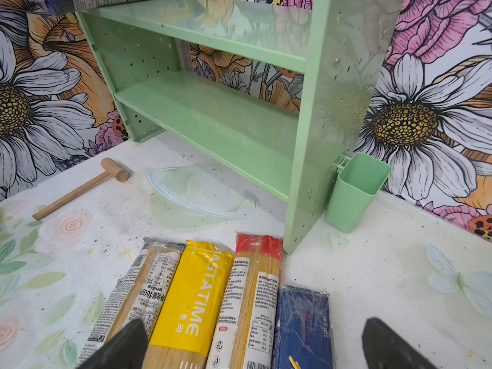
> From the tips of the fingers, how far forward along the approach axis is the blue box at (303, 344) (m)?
0.100 meters
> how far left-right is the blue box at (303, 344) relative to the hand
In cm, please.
right: 6.0 centimeters
